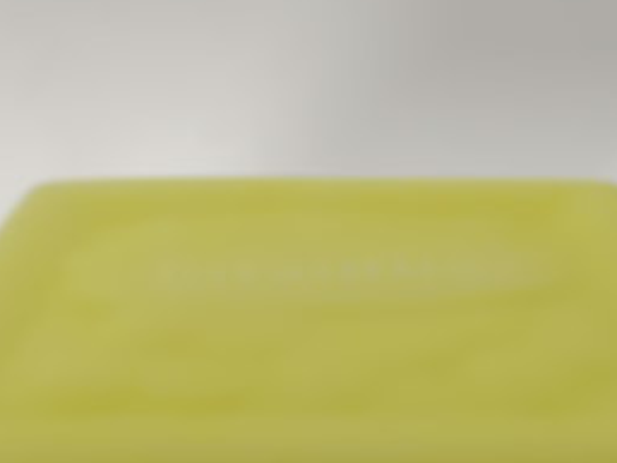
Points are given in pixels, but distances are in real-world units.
The spot at [104, 89] lies at a distance from the spot at [418, 49] of about 2.1in.
The real-world distance between the spot at [200, 25] and the spot at [267, 164] is approximately 1.0in.
A string stretched from the spot at [286, 53] to the spot at [394, 135] would measure 0.9in.
The camera sees the spot at [361, 46] at a depth of 8.2in.
Relative to the camera, the spot at [200, 25] sits at a depth of 8.1in.
The camera is separated from the spot at [104, 89] by 8.3in.
Seen from the camera, the spot at [394, 135] lies at a depth of 8.3in.
